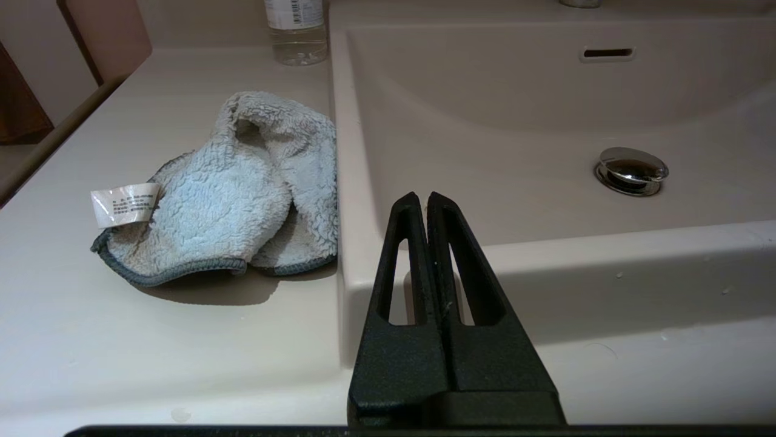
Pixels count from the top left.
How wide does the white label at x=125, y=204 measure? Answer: Just about 2.0 cm.
